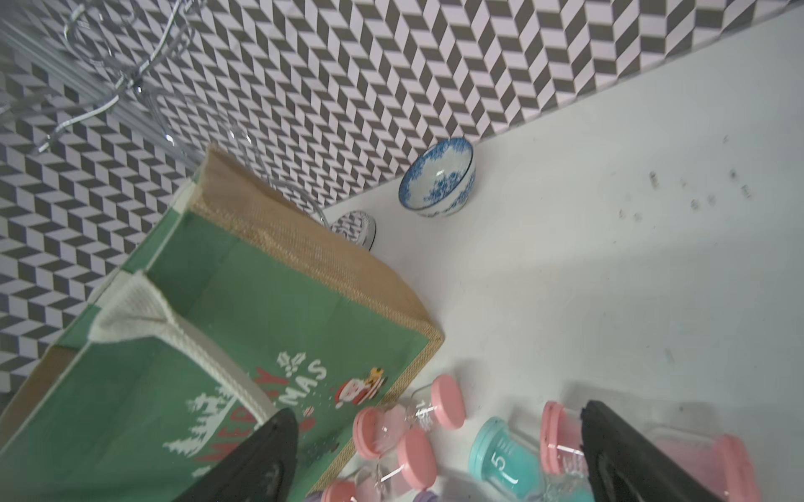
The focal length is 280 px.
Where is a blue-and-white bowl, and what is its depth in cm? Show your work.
Location: (436, 185)
Edge pixels: (421, 215), (460, 137)
Size in the image = √((460 − 421)² + (215 − 137)²) = 87 px
True size ≈ 12.8 cm
Distance = focal length × true size ÷ size in the image = 280 × 12.8 ÷ 87 = 41.2 cm
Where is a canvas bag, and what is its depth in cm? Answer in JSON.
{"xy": [291, 307], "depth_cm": 21.4}
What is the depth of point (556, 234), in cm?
29.9
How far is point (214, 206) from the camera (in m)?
0.16
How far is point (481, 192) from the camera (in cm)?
40.0
